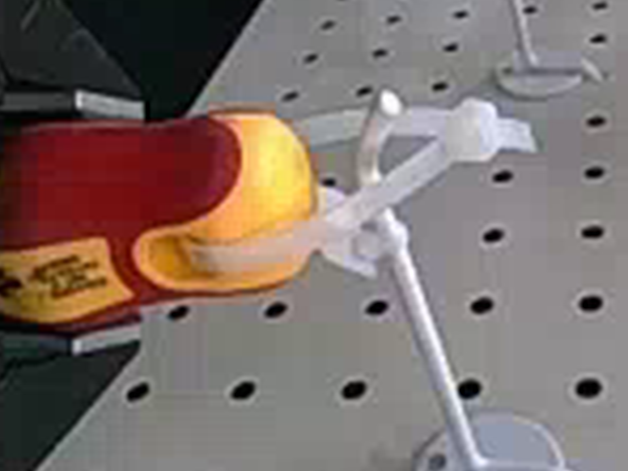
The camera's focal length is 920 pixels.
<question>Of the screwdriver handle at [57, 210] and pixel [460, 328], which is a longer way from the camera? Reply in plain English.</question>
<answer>Pixel [460, 328] is the farther one.</answer>
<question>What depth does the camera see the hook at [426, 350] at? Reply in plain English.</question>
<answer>Somewhere near 6.8 in.</answer>
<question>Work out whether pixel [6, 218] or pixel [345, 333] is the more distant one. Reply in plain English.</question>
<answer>Pixel [345, 333] lies farther out.</answer>
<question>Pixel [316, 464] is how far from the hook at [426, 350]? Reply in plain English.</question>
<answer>Roughly 2.3 in.</answer>
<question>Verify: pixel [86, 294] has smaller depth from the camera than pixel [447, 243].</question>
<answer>Yes.</answer>
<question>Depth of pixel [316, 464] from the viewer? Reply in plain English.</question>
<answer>Somewhere near 8.6 in.</answer>
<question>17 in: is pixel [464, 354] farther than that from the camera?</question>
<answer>No.</answer>
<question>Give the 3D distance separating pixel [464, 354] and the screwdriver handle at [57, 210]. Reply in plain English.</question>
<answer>5.0 in or so.</answer>
